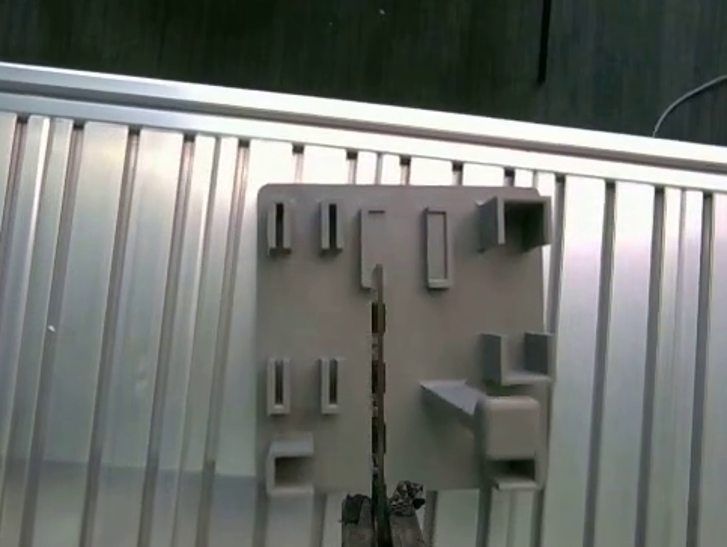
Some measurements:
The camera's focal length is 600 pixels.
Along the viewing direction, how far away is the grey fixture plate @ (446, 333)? 16.9 inches
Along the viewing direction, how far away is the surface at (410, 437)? 16.6 inches
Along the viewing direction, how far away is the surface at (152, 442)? 16.0 inches
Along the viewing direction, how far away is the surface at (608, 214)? 18.1 inches
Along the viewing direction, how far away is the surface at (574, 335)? 17.6 inches
